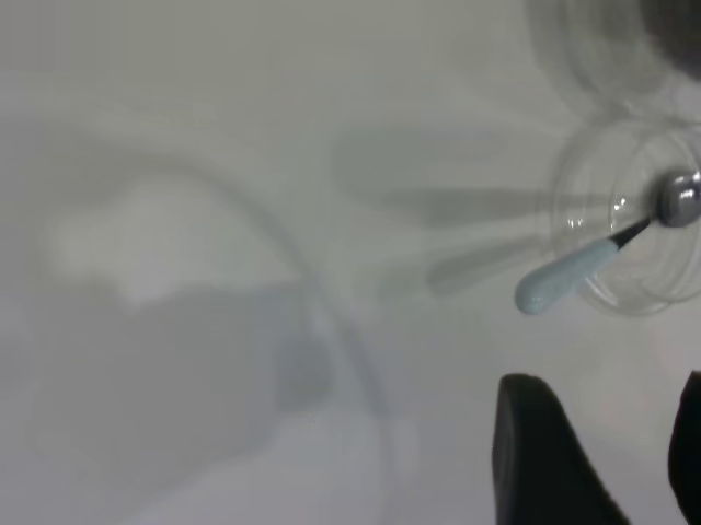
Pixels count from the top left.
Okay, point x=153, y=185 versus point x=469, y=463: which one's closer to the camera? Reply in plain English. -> Point x=153, y=185 is closest.
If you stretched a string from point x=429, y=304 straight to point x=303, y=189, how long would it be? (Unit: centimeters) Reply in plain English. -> Roughly 7 cm in a straight line.
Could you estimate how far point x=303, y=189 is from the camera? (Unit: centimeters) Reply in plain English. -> That's 25 cm.
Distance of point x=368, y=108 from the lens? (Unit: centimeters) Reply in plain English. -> 26 cm from the camera.
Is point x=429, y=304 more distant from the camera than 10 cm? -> Yep
